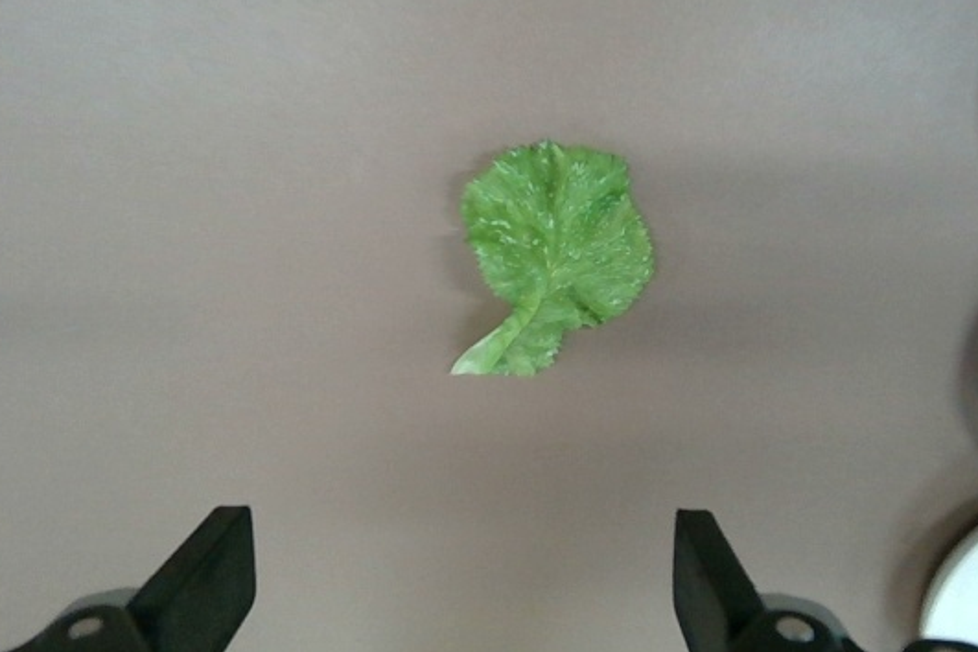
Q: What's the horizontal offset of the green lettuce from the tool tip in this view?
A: 1.6 inches right.
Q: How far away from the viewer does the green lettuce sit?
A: Around 17.7 inches.
